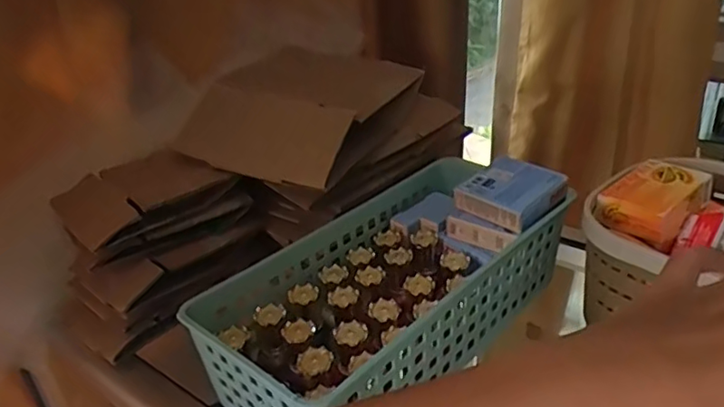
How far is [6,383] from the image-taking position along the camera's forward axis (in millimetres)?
541

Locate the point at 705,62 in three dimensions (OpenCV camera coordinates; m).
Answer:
(0.750, -0.307, 1.263)

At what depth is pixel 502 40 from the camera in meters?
1.021

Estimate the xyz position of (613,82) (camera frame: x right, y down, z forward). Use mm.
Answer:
(475, -227, 1093)

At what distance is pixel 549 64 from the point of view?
1024 millimetres

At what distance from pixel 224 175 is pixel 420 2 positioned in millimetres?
363

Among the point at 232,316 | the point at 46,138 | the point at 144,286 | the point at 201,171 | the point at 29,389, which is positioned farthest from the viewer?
the point at 46,138

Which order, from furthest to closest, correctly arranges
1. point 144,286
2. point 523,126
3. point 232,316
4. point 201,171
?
1. point 523,126
2. point 201,171
3. point 144,286
4. point 232,316

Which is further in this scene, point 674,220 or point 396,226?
point 396,226

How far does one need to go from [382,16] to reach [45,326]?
523mm

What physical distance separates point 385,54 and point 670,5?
71.6 centimetres

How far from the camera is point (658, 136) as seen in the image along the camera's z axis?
1255 millimetres

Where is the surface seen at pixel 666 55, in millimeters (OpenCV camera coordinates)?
(626, -303, 1190)

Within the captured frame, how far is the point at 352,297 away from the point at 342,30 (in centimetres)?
42.3

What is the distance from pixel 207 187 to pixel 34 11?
0.209m

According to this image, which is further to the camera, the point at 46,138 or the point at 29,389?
the point at 46,138

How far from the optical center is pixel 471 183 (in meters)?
0.463

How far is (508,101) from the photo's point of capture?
1.068 meters

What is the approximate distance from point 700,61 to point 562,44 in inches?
18.24

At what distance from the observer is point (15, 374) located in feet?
1.758

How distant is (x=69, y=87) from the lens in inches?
24.76

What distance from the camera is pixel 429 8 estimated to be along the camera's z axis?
71.4cm

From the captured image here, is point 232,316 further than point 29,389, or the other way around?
point 29,389
